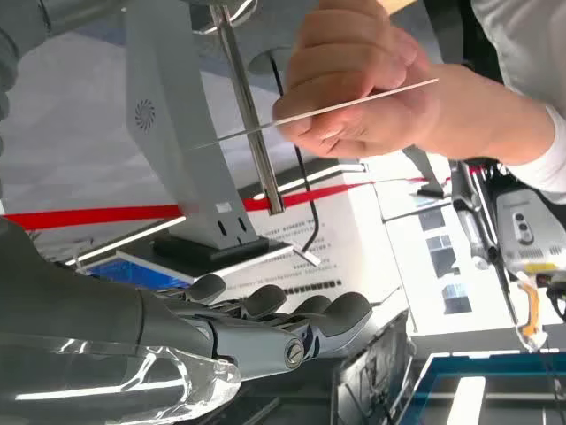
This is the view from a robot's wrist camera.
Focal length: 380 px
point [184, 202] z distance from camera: 1.16 m.
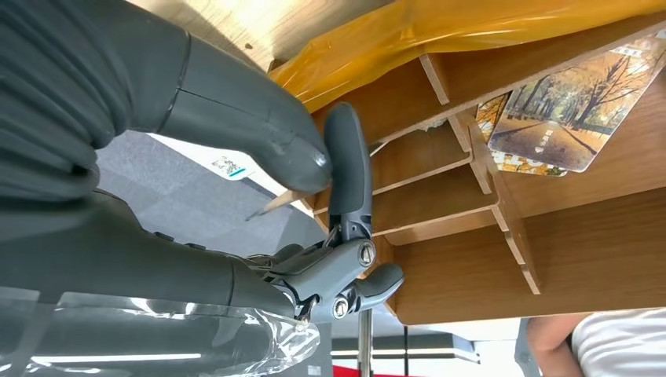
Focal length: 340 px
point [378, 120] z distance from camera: 0.17 m.
